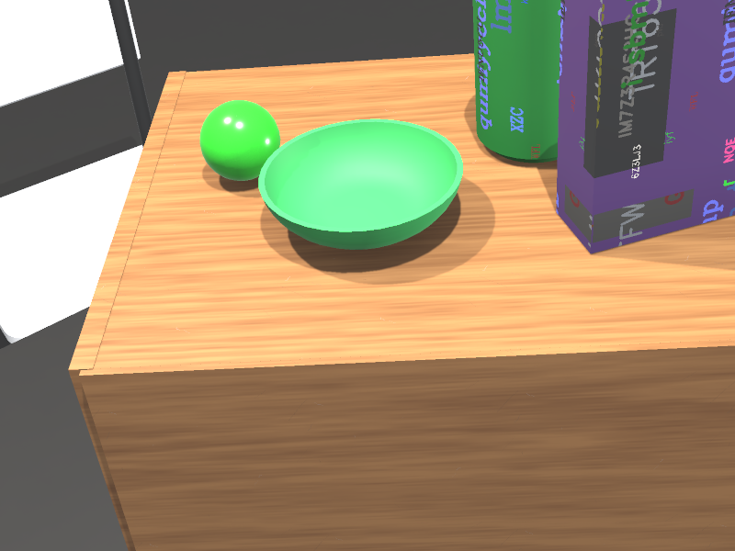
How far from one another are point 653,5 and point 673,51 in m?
0.027

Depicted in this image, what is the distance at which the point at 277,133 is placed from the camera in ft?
1.973

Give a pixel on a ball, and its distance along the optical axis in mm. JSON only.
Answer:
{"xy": [239, 140], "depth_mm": 586}

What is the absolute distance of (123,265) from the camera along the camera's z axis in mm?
563

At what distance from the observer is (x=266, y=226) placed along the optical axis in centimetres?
58.0

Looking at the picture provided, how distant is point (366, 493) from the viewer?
54.5 centimetres

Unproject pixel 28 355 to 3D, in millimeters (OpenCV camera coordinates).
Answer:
(-384, 91, 1286)

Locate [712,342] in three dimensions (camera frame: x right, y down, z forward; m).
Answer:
(0.147, 0.028, 0.485)

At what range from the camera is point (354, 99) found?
26.62 inches

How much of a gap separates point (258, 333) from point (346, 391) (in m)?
0.048

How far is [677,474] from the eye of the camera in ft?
1.745

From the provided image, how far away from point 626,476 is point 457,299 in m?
0.116

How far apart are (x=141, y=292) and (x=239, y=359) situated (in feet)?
0.243

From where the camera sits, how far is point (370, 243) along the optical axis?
53.2cm

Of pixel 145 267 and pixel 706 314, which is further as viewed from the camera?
pixel 145 267

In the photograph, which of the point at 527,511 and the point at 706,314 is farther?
the point at 527,511

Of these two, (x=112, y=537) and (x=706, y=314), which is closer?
(x=706, y=314)

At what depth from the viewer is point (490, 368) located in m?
0.493

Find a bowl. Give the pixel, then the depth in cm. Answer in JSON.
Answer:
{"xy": [361, 182], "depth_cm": 59.7}
